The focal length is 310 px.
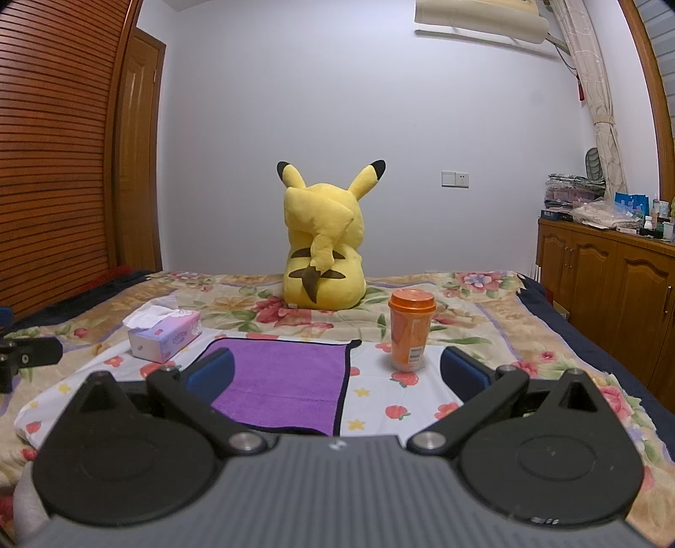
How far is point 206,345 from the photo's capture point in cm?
58.9

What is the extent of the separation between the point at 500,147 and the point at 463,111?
1.017ft

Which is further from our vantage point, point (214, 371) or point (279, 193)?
point (279, 193)

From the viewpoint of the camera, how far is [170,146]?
1770 mm

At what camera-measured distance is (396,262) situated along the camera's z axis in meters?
1.84

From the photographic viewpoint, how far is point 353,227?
34.70 inches

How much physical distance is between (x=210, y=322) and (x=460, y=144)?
1.62m

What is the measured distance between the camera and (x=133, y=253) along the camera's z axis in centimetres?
165.4

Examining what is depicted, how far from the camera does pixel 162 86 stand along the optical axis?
5.463 feet

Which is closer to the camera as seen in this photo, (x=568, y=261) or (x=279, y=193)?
(x=568, y=261)

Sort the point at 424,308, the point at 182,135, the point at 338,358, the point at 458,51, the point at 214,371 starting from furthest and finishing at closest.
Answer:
the point at 182,135 > the point at 458,51 > the point at 338,358 > the point at 424,308 > the point at 214,371

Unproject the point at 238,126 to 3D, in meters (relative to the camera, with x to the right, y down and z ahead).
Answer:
(-0.630, -0.932, 1.709)

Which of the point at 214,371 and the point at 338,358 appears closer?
the point at 214,371

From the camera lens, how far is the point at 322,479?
0.05 metres

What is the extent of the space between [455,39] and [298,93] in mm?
1071

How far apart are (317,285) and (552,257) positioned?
1.47m

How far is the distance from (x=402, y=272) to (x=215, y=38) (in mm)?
2057

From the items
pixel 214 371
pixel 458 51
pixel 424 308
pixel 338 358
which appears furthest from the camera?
pixel 458 51

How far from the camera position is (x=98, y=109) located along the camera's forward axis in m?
0.73

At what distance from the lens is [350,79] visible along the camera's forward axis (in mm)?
1588

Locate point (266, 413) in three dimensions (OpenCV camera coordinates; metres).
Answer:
(-0.101, 0.189, 0.395)

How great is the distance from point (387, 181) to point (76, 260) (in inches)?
62.12

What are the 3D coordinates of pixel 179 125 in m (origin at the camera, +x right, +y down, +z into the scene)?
(-1.088, -1.021, 1.731)
